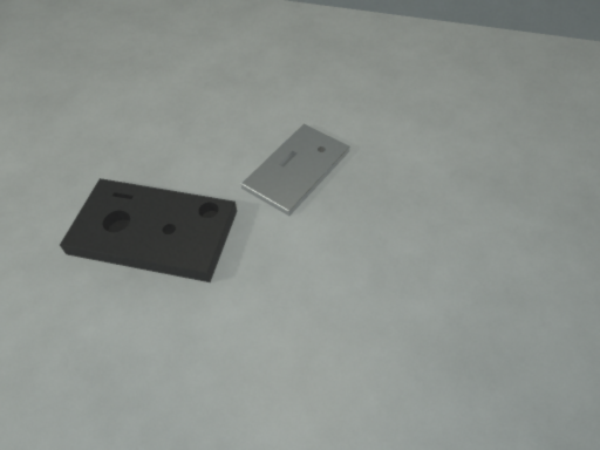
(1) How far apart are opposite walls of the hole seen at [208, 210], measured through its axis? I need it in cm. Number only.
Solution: 2.0
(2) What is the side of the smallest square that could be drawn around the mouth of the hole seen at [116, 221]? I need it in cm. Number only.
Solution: 2.7
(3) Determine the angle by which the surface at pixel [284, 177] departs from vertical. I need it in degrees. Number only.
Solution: 90
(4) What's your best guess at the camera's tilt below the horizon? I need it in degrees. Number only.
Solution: 54
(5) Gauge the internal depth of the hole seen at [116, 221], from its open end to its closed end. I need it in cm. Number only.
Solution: 1.5
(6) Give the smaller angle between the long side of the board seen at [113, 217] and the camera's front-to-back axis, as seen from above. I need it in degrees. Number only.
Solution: 76
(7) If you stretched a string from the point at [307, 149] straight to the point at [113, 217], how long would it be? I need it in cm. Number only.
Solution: 21.5
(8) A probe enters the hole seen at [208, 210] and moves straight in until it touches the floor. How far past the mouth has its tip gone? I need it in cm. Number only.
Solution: 1.4
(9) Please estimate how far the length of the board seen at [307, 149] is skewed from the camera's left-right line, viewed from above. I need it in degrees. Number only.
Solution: 54
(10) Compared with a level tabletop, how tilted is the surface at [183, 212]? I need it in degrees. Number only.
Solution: 0
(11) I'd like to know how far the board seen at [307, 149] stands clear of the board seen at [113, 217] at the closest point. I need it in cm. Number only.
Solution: 2.6
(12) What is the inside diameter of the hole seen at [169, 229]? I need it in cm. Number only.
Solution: 1.3
